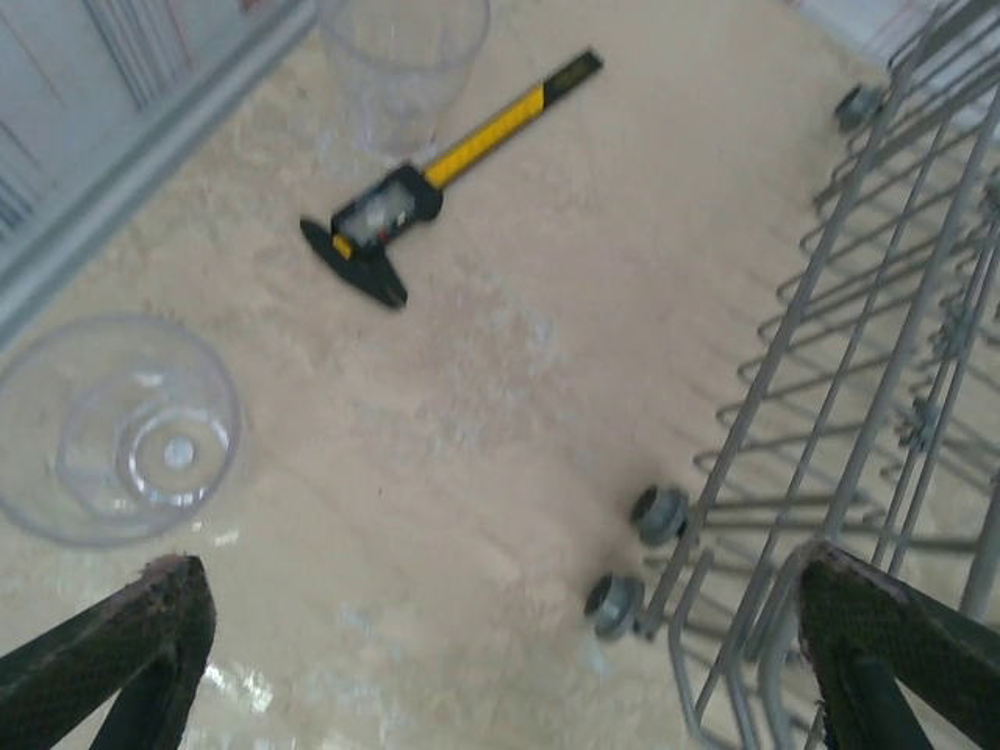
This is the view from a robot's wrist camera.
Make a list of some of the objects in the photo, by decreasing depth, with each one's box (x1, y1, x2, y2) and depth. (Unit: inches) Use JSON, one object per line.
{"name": "yellow black digital caliper", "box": [300, 50, 603, 309], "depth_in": 12.9}
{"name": "clear plastic cup", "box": [0, 314, 241, 547], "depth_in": 11.5}
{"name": "clear plastic cup", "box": [316, 0, 491, 166], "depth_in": 11.1}
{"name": "gray dish rack", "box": [586, 0, 1000, 750], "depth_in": 7.9}

